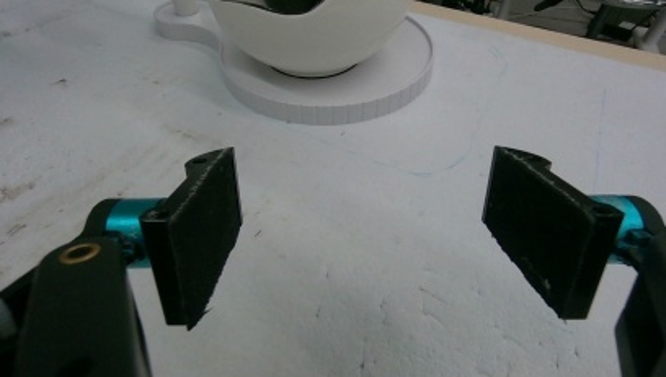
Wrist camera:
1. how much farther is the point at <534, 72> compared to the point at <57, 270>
Relative to the point at <57, 270>, the point at <534, 72> is further back by 0.211 m.
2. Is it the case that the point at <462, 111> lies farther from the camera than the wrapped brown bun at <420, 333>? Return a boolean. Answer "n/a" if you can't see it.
n/a
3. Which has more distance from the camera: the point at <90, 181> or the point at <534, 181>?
Looking at the point at <534, 181> and the point at <90, 181>, the one further back is the point at <90, 181>.
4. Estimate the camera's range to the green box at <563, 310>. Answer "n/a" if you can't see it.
n/a
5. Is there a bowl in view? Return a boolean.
True
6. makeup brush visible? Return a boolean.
False
